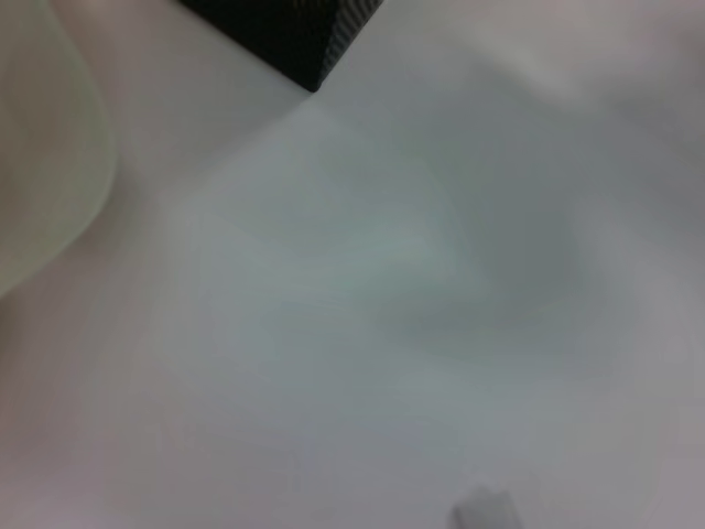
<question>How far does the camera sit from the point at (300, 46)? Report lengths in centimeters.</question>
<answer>19.4 cm</answer>
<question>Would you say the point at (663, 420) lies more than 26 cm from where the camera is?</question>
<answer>No</answer>
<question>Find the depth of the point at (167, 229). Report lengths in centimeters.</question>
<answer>19.4 cm</answer>
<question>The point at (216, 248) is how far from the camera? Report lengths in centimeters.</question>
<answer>19.5 cm</answer>
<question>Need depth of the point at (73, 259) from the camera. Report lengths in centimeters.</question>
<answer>18.8 cm</answer>
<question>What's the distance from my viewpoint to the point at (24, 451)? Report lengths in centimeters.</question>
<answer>17.5 cm</answer>
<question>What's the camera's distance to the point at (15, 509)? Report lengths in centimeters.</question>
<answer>17.2 cm</answer>
